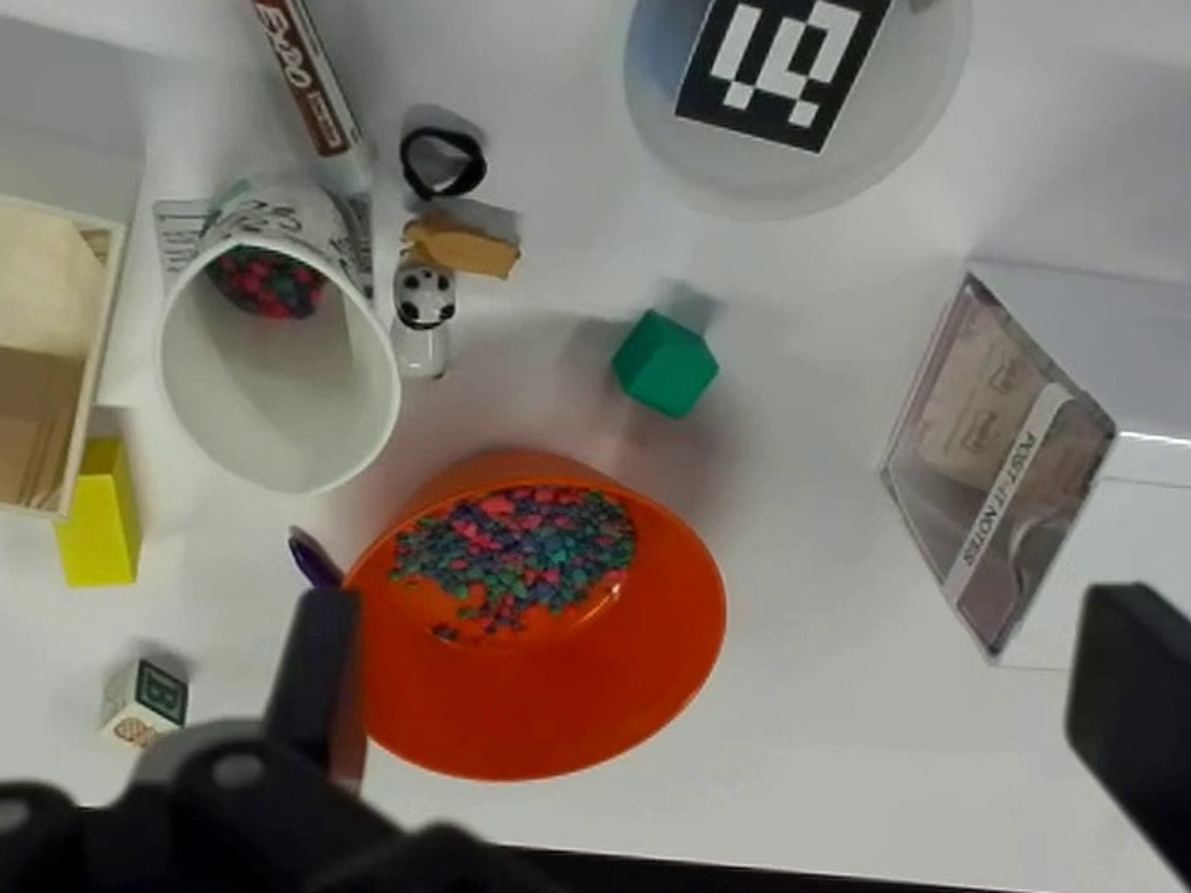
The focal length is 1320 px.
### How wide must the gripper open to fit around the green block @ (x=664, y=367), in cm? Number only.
4

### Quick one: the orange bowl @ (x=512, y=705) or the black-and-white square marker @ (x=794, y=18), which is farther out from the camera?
orange bowl

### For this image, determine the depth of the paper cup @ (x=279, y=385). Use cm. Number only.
51

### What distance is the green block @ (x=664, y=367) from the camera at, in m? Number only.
0.56

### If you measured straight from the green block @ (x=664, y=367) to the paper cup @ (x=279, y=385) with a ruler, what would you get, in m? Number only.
0.16

